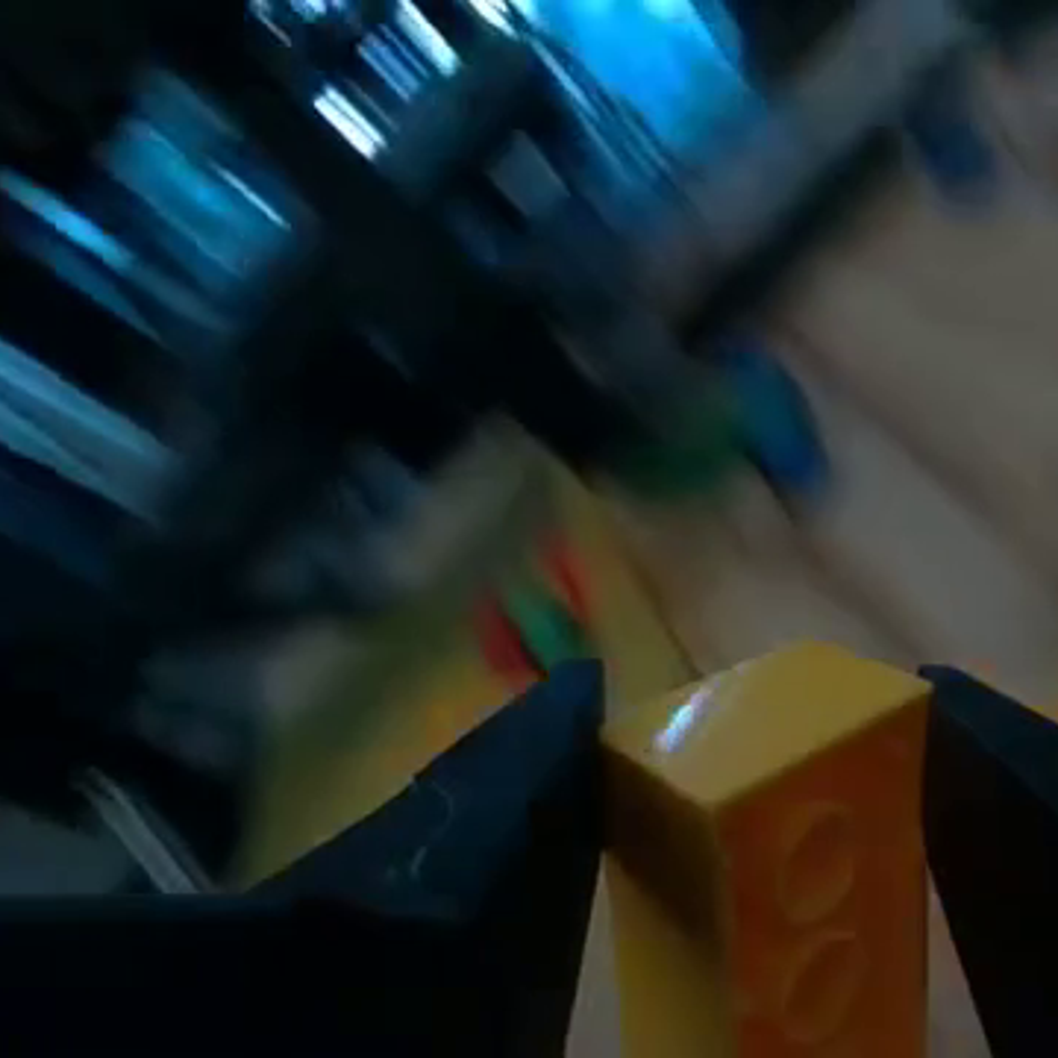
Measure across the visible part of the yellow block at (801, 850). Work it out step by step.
True size ≈ 3.1 cm
Endpoints: (609, 850), (921, 850)
Size in the image = 921 − 609 = 312 px
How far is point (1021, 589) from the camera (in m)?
0.36
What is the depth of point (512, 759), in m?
0.08
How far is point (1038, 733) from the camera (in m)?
0.09
